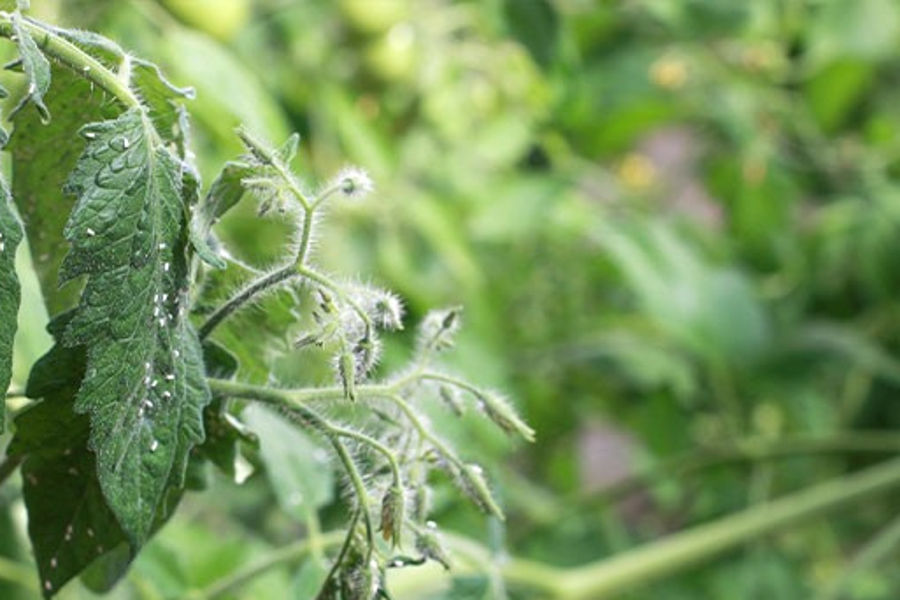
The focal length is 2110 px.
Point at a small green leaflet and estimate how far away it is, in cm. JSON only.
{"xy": [134, 316], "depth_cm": 34.4}
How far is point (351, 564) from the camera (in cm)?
38.0
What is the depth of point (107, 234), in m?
0.340
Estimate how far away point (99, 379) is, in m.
0.345
